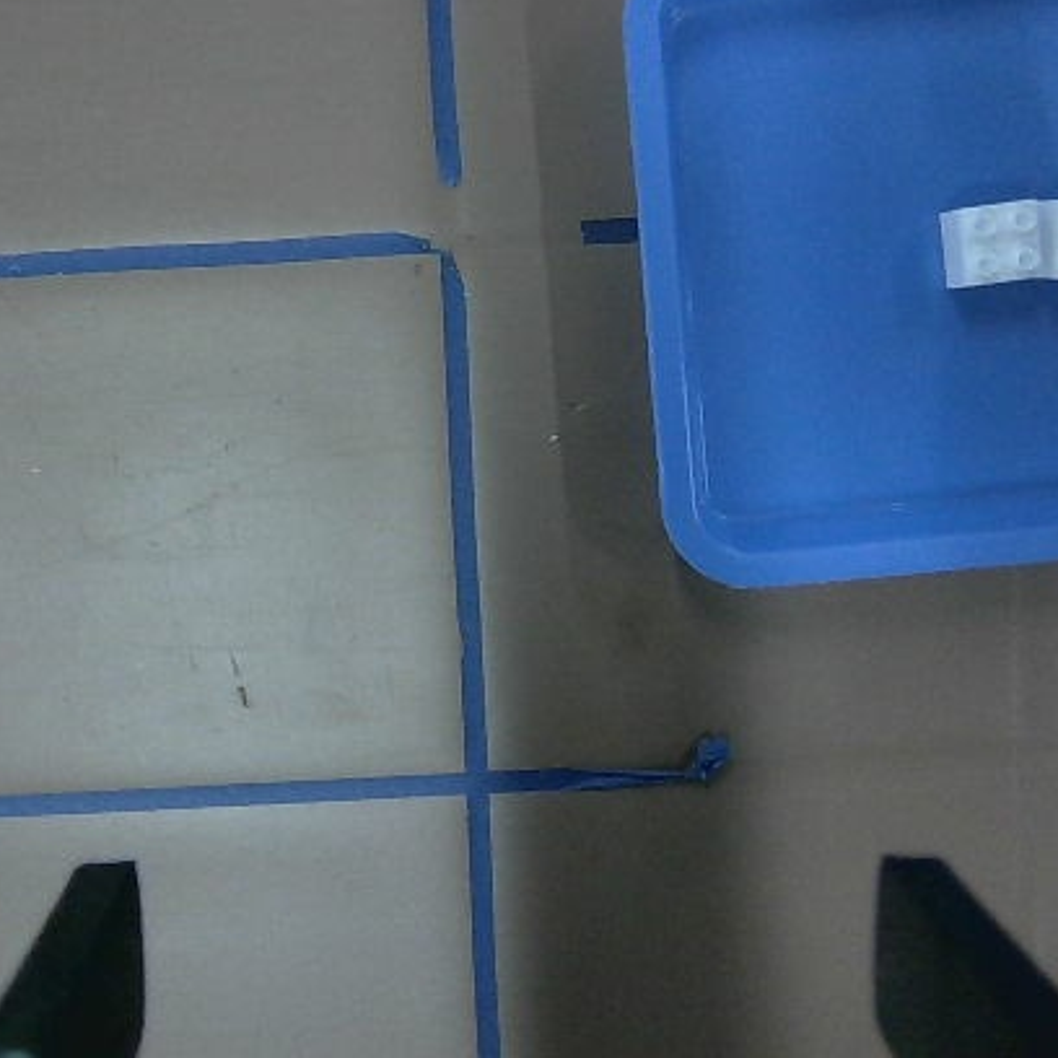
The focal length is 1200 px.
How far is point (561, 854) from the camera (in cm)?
54.0
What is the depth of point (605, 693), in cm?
53.3
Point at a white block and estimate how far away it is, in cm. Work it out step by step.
Position in the image: (1033, 239)
Endpoints: (1036, 202), (1042, 279)
Size in the image = √((1042 - 1036)² + (279 - 202)²) = 77 px
True size ≈ 3.2 cm
Distance = focal length · true size / size in the image = 1200 · 3.2 / 77 = 49.9 cm
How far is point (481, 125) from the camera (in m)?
0.512
